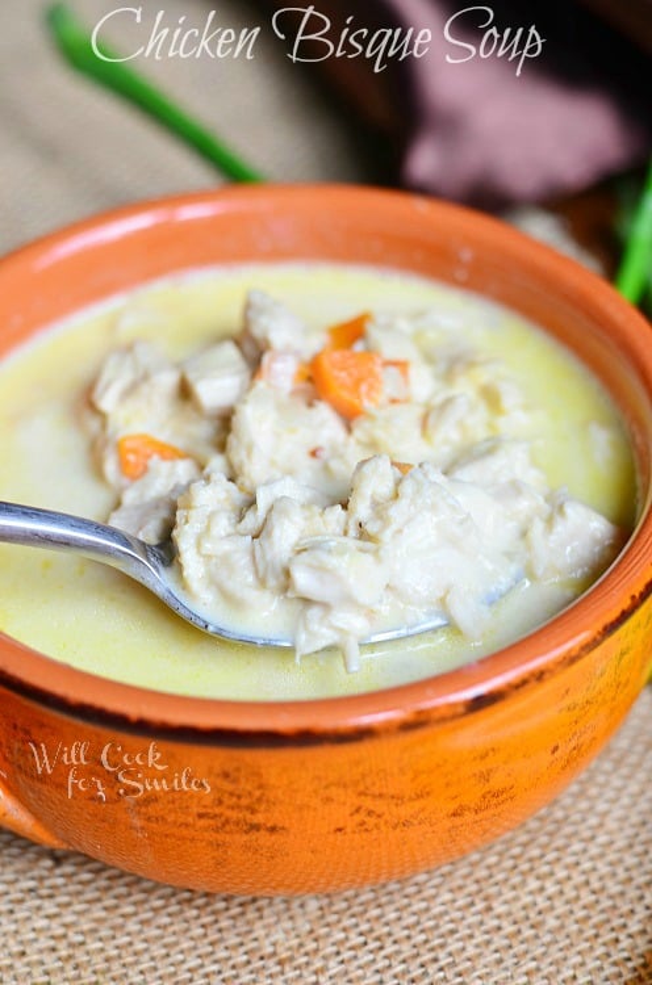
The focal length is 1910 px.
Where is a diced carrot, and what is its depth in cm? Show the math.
Location: (349, 380)
Opposite edges: (313, 359), (380, 398)
Apparent size = sqrt((380 - 313)**2 + (398 - 359)**2) = 78 px
True size ~ 1.4 cm
Distance from the camera = focal length * true size / apparent size = 1910 * 1.4 / 78 = 34.3 cm
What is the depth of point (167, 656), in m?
0.308
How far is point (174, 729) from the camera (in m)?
0.275
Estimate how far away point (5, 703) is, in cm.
28.8
